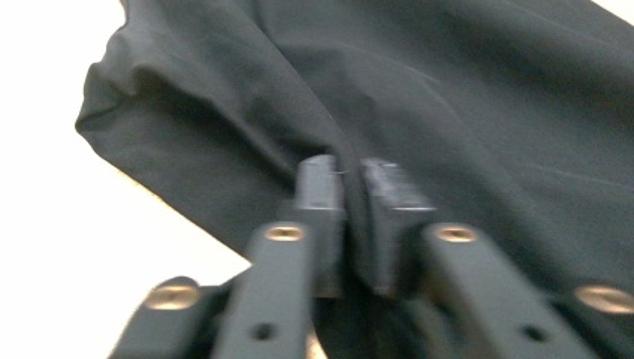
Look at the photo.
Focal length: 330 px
the depth at point (597, 265)? No need to be exact. Write numbers in words.
Five inches.
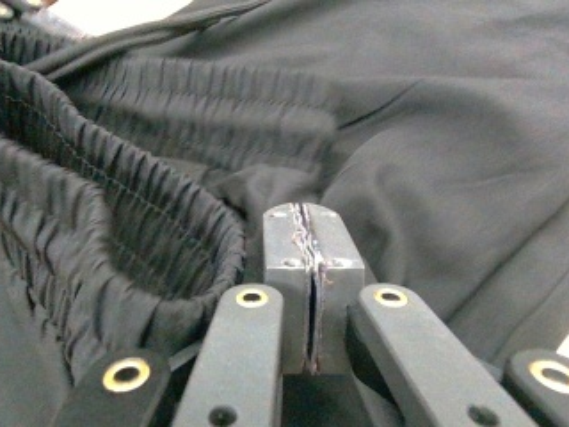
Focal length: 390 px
the depth at point (390, 171)? No need to be exact. Write numbers in words.
Seven inches.
